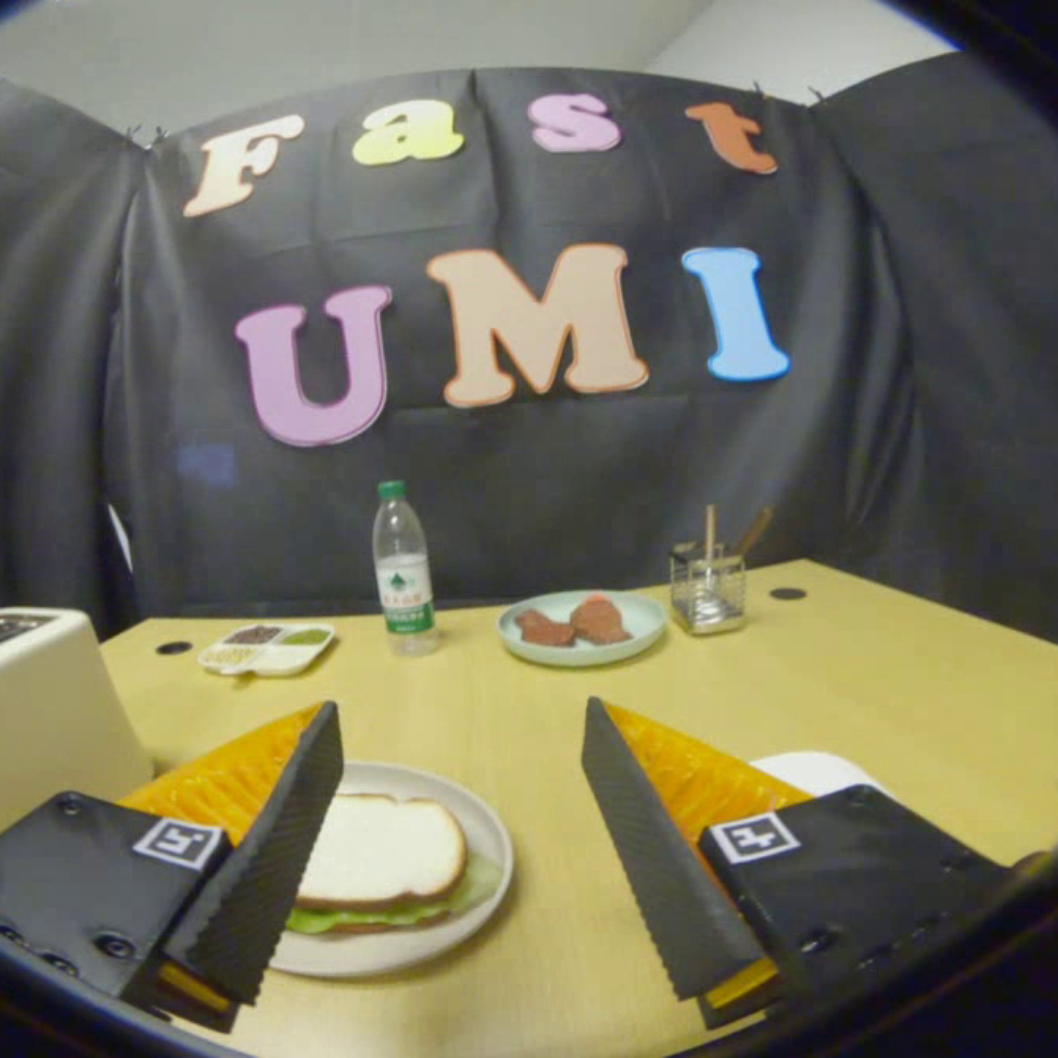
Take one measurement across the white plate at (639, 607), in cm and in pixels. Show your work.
True size ~ 20.9 cm
Opposite edges: (497, 628), (664, 628)
Size in pixels = 664 - 497 = 167 px
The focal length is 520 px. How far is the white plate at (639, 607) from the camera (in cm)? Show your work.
Distance = focal length * true size / size in pixels = 520 * 20.9 / 167 = 65.1 cm
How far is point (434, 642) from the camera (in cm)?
62.1
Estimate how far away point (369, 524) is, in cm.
91.6
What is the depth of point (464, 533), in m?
0.907
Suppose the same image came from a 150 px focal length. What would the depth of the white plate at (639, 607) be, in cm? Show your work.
Distance = focal length * true size / size in pixels = 150 * 20.9 / 167 = 18.8 cm
